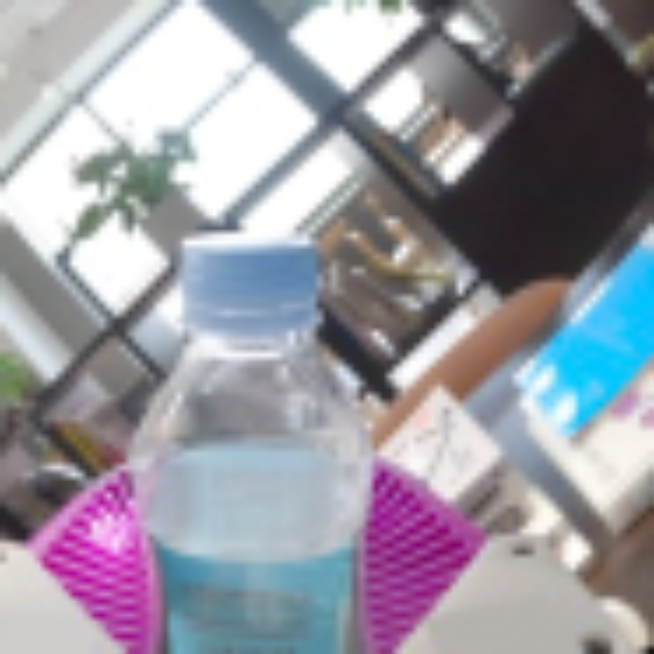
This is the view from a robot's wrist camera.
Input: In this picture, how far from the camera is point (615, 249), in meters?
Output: about 0.709 m
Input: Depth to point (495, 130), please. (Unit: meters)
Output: about 1.481 m
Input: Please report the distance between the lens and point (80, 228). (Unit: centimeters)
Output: about 162.4 cm
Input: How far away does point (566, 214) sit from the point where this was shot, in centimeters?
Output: about 149.6 cm
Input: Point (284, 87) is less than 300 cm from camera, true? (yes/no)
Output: no
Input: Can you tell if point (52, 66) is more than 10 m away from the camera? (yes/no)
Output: no
